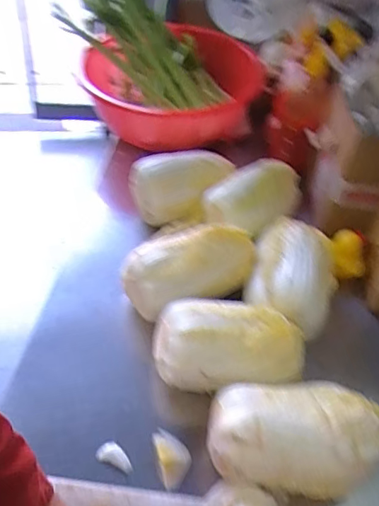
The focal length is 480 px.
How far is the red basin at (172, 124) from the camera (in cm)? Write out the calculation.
Edges: (78, 82), (264, 82)
Physical span: about 35.6 cm
Span in pixels = 264 - 78 = 186 px
Distance = focal length * physical span / span in pixels = 480 * 35.6 / 186 = 91.9 cm
